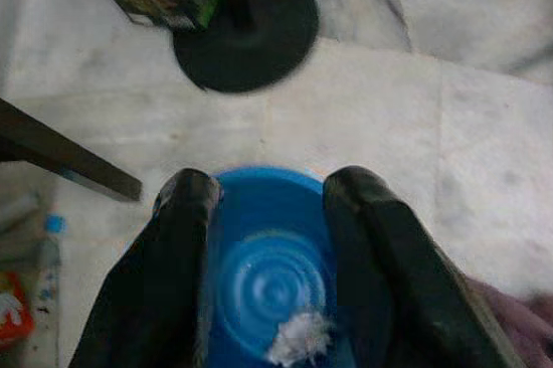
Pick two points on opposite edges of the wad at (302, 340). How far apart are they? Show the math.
Actual size: about 7.3 cm
Endpoints: (278, 328), (326, 352)
Apparent size = sqrt((326 - 278)^2 + (352 - 328)^2) = 54 px
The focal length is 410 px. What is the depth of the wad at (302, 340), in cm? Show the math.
Depth = focal length * actual size / apparent size = 410 * 7.3 / 54 = 55.4 cm
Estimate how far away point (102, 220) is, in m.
0.728
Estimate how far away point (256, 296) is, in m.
0.633
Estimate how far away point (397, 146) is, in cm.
65.7
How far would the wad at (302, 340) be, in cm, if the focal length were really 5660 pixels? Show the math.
Depth = focal length * actual size / apparent size = 5660 * 7.3 / 54 = 765.1 cm
